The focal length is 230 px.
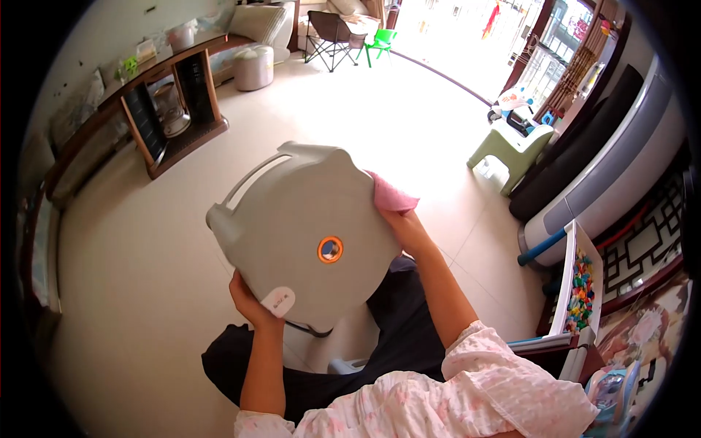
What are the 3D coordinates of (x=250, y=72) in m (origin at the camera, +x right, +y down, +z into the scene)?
(-0.806, -1.144, 1.291)

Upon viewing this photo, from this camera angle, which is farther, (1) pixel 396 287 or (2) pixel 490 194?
(2) pixel 490 194

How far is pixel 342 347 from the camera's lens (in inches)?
29.73

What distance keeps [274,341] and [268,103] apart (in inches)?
67.84

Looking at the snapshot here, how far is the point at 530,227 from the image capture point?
1.08 m

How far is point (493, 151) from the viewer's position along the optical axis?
1201mm

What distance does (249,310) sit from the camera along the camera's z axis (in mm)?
281

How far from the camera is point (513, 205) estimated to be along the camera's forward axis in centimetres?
123.8

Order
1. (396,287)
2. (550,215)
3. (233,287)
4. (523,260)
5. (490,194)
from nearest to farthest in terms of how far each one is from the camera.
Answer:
1. (233,287)
2. (396,287)
3. (550,215)
4. (523,260)
5. (490,194)

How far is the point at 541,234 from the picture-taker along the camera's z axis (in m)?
0.94

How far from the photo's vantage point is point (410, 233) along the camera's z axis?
1.106ft

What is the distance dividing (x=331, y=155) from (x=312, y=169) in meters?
0.03

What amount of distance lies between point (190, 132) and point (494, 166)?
7.300 ft

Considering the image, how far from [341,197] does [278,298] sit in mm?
162

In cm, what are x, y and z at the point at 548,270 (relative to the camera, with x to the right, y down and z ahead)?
(128.9, 31.9, 107.2)

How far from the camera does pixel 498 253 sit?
1081 mm

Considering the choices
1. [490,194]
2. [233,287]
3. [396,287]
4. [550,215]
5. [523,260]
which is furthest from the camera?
[490,194]

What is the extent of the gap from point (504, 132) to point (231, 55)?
2328mm

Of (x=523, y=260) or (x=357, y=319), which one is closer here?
(x=357, y=319)

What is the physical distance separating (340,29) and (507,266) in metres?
2.19

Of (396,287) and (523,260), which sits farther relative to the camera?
(523,260)

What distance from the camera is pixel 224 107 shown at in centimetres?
136.1

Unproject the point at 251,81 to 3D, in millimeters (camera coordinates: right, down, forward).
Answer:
(-828, -1105, 1372)
